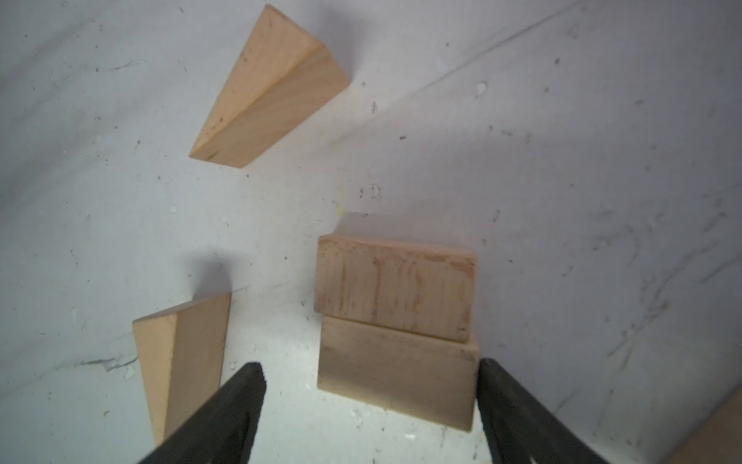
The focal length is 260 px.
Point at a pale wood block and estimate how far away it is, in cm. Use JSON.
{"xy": [408, 372], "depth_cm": 9.8}
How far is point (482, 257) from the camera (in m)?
0.103
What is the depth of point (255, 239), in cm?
12.9
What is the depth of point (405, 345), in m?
0.098
